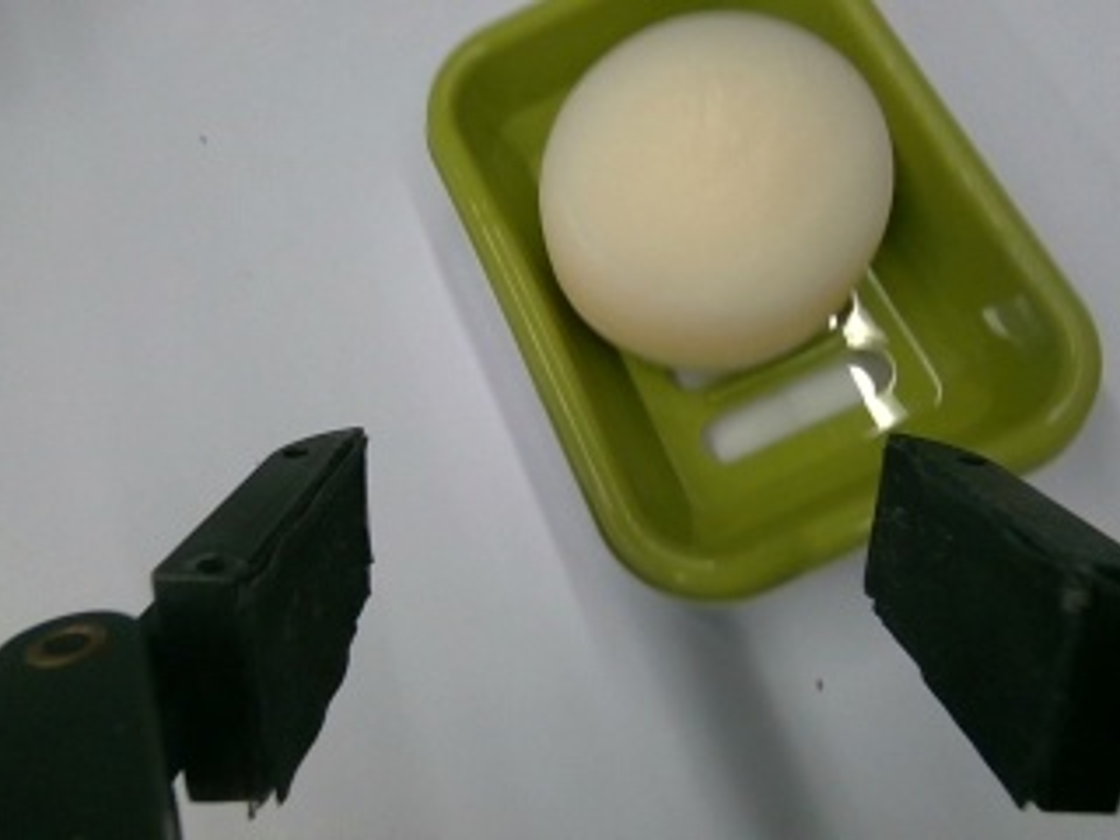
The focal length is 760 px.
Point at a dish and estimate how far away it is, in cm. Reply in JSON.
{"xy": [715, 509], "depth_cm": 15.8}
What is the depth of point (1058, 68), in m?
0.18
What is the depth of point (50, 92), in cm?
22.8
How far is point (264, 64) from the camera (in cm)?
21.6
